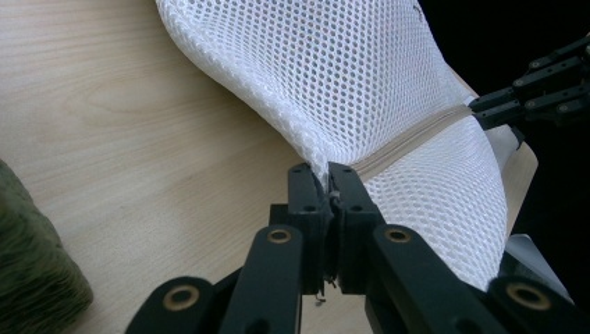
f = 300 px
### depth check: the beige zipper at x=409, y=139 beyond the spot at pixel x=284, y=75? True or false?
True

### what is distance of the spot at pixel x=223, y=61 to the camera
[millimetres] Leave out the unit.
152

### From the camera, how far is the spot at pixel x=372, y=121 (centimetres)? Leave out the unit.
20.8

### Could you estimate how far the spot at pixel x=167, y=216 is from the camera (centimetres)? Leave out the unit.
15.7

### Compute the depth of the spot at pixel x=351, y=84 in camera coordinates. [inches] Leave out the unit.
8.0

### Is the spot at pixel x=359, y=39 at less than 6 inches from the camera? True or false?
False

